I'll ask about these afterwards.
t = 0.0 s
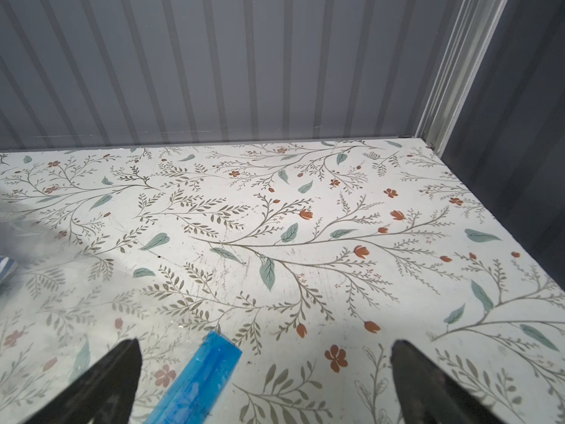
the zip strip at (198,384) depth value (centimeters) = 17.9
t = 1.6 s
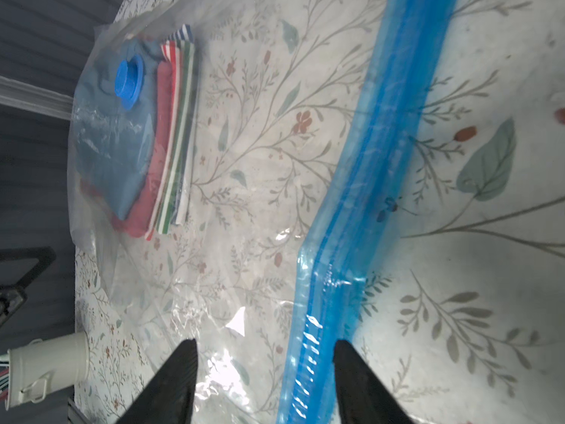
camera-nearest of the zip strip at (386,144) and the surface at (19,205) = zip strip at (386,144)
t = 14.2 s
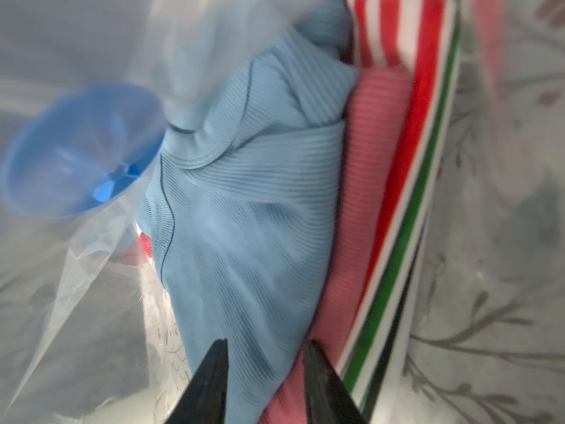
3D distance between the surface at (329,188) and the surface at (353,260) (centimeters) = 2.6
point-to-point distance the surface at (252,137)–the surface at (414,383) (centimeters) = 11.0
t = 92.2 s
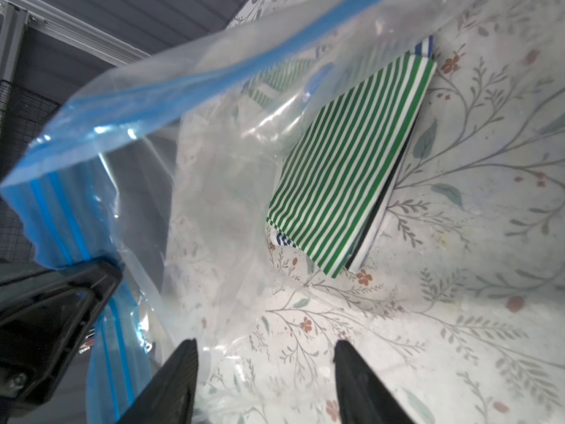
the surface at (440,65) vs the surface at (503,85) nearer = surface at (503,85)
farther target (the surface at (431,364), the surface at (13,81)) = surface at (13,81)
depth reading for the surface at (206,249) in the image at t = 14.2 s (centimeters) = 13.7
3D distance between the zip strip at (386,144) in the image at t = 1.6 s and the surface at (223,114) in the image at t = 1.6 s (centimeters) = 15.8
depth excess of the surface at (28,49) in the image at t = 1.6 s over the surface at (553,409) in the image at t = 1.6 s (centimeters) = 43.2
